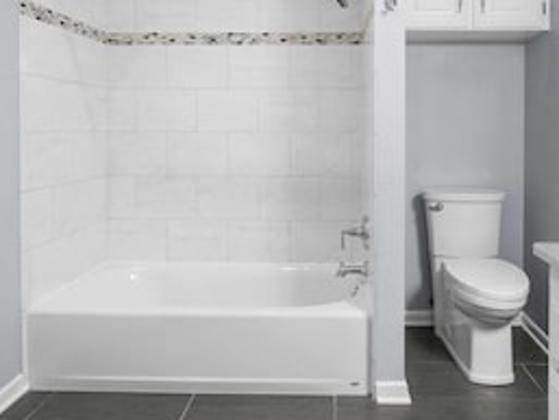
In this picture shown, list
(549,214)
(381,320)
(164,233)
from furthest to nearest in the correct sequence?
(164,233), (549,214), (381,320)

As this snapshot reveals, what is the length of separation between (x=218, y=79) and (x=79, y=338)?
1.57 metres

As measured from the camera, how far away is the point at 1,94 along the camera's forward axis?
2.39 m

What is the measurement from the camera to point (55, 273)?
115 inches

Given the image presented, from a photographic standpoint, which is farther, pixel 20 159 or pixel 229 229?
pixel 229 229

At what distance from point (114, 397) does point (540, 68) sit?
267cm

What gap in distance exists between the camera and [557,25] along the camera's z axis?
272 centimetres

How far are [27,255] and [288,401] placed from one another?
1303mm

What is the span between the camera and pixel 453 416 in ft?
7.80

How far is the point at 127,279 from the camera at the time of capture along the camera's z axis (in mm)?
3309

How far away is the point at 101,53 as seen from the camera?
10.8 ft

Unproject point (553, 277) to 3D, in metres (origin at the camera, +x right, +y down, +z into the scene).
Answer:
(0.75, 0.18, 1.54)

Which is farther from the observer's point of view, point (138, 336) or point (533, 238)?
point (533, 238)

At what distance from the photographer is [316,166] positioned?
3.39 metres

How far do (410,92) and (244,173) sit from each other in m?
1.09

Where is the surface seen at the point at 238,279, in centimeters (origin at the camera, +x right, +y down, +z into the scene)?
(-22, 38, 338)

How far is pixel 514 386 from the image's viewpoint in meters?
2.63

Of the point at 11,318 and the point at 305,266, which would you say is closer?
the point at 11,318

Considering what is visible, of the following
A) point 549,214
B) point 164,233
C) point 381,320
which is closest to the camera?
point 381,320

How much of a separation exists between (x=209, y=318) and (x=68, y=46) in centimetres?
153

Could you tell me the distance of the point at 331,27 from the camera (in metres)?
3.26

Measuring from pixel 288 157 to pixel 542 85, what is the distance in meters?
1.48

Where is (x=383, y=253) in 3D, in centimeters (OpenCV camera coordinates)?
(45, 17, 246)
